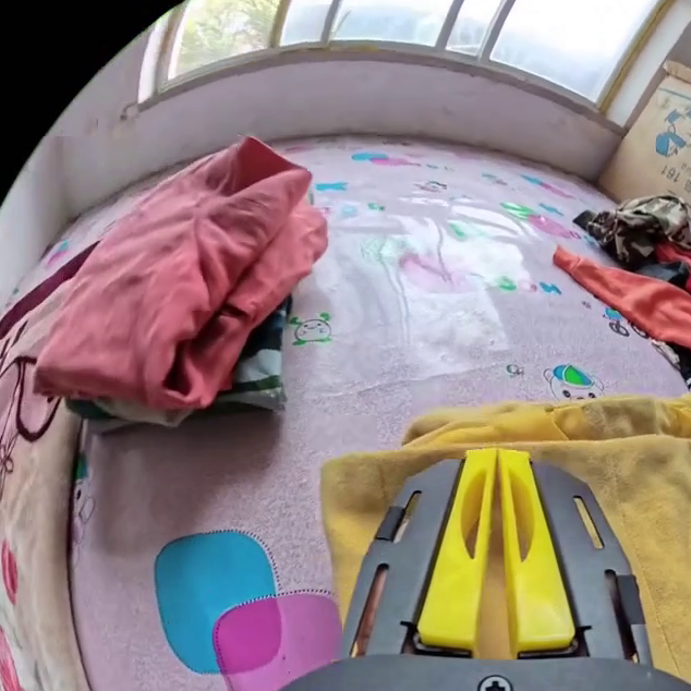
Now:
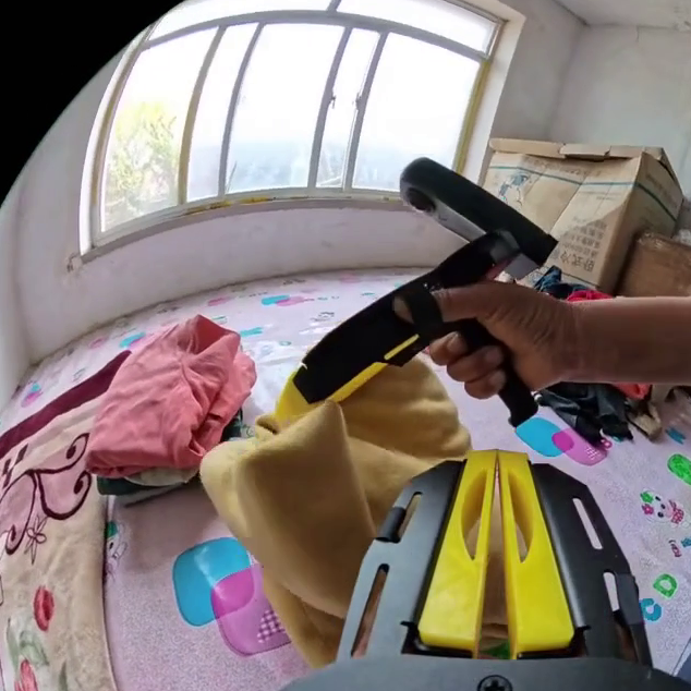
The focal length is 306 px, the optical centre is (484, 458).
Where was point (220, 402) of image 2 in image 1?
[251, 285]
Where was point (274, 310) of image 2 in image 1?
[367, 166]
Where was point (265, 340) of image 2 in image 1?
[349, 199]
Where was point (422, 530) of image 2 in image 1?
moved
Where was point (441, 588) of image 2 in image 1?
moved
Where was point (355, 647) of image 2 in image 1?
on the gripper
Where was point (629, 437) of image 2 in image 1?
out of view
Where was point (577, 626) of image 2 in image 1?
on the gripper
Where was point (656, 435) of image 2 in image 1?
out of view
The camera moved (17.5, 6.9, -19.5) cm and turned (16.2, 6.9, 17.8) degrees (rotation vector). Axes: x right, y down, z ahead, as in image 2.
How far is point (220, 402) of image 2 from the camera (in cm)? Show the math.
In image 1: (251, 285)
Lens distortion: too large to triangulate
Depth ≈ 38.9 cm
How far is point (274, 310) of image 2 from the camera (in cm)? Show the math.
In image 1: (367, 166)
Lens distortion: too large to triangulate
Depth ≈ 96.5 cm
